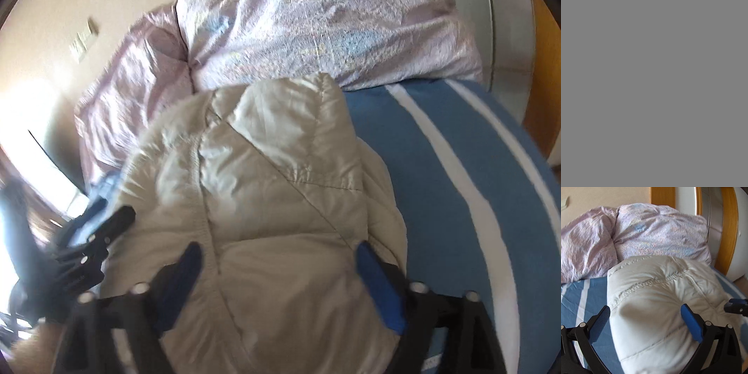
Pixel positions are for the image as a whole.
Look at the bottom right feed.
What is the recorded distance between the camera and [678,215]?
34.9 cm

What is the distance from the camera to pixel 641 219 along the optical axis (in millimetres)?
304

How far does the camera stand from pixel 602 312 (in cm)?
8.3

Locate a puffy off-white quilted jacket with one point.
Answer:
(653, 296)

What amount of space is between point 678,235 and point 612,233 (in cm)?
30.7

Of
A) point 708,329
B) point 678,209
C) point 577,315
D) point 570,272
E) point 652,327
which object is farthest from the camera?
point 678,209

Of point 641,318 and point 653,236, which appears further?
point 653,236

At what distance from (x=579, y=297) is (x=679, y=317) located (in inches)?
12.45

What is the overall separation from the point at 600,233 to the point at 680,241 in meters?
0.349

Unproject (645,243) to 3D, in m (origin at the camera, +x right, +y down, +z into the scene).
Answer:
(-0.034, -0.155, 0.344)

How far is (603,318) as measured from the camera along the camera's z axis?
8.3 centimetres

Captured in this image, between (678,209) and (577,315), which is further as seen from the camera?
(678,209)

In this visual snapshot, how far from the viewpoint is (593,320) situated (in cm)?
6.6

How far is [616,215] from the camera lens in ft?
0.970

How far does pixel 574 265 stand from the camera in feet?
0.789

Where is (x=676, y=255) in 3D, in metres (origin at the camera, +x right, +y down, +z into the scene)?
(0.102, -0.117, 0.390)

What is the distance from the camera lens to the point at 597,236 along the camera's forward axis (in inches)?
10.45

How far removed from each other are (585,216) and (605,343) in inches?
19.64
